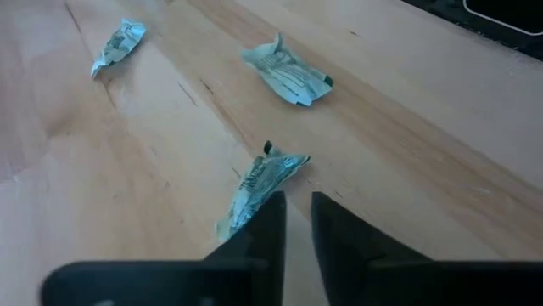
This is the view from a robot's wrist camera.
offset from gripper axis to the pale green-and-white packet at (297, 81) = right by 0.2 cm / up by 4.3 cm
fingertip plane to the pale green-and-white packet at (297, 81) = 5.3 cm
